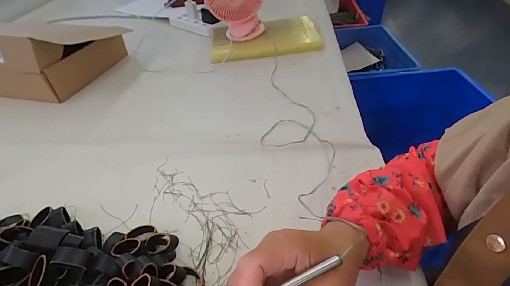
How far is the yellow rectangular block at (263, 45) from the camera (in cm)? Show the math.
Opposite edges: (211, 48), (319, 33)
Real span: about 30.7 cm
Apparent span = sqrt((319 - 211)^2 + (48 - 33)^2) = 109 px
Focal length: about 290 px
Depth = focal length * real span / apparent span = 290 * 30.7 / 109 = 81.7 cm
